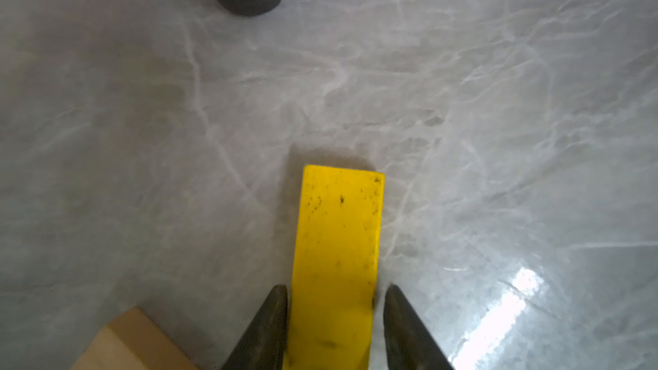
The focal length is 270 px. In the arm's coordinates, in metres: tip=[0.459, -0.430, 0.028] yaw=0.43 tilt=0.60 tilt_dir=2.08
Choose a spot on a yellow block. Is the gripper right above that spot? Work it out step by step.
Yellow block: at (338, 247)
Where the gripper would land: (334, 302)
Error right in the image ≈ 0.002 m
Error up in the image ≈ 0.020 m
Image right, in the arm's axes = (cos(yaw), sin(yaw)) = (cos(0.43), sin(0.43)) = (0.909, 0.417)
Image up, in the arm's axes = (-sin(yaw), cos(yaw)) = (-0.417, 0.909)
Move = error right × image right + error up × image up = 0.002 × (0.909, 0.417) + 0.020 × (-0.417, 0.909) = (-0.007, 0.019) m
Target = tip + move = (0.459, -0.430) + (-0.007, 0.019) = (0.452, -0.411) m
Distance to move = √((-0.007)² + 0.019²) = 0.02025 m
Lined up (within 0.02 m)? 0.02025 ≥ 0.02, so no
